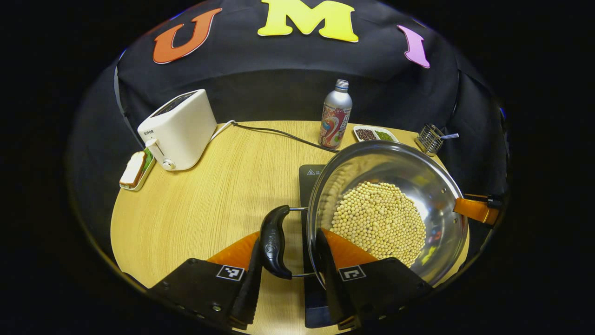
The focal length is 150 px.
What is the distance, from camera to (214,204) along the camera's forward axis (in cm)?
24.8

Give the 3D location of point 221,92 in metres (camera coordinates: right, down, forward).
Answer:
(-0.270, -0.315, 0.411)

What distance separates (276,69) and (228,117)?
0.885ft

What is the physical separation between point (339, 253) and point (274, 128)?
0.412 meters

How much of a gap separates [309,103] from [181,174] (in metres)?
0.483

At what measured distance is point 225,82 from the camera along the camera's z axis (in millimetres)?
387

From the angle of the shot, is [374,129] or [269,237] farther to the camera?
[374,129]

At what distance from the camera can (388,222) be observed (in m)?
0.176

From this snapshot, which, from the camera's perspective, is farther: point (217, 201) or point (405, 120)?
point (405, 120)

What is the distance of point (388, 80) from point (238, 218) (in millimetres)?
702

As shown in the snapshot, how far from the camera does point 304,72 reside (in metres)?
0.398

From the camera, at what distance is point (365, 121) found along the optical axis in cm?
56.2

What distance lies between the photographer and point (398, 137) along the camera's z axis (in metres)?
0.429

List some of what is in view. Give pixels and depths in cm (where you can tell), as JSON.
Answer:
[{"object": "black pot handle", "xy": [274, 242], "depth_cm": 10.3}, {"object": "drink bottle", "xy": [335, 116], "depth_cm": 28.7}, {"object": "white toaster", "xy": [179, 130], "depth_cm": 22.9}, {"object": "wooden table", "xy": [204, 205], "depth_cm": 24.5}, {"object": "black induction cooktop", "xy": [310, 174], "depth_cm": 24.6}, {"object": "small tray", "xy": [146, 172]}]

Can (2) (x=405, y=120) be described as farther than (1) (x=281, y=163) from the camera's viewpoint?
Yes

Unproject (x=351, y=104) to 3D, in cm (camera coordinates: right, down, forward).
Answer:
(11.6, -15.9, 27.2)

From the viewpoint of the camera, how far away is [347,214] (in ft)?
0.613

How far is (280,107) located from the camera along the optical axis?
494 millimetres
